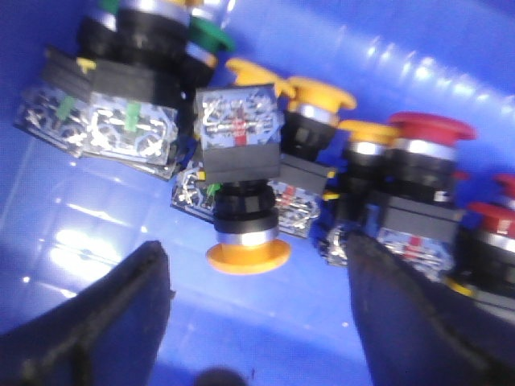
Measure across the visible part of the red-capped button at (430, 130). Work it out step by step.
Real span ≈ 1.1 cm
Endpoints: (429, 141), (434, 115)
Apparent span = √((434 − 429)² + (141 − 115)²) = 26 px
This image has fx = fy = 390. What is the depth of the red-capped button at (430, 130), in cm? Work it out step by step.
Distance from the camera = focal length × real span / apparent span = 390 × 1.1 / 26 = 16.5 cm
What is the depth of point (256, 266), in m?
0.17
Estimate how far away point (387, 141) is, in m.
0.19
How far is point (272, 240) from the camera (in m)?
0.17
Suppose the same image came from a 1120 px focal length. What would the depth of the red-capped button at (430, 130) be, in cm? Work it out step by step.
Distance from the camera = focal length × real span / apparent span = 1120 × 1.1 / 26 = 47.4 cm
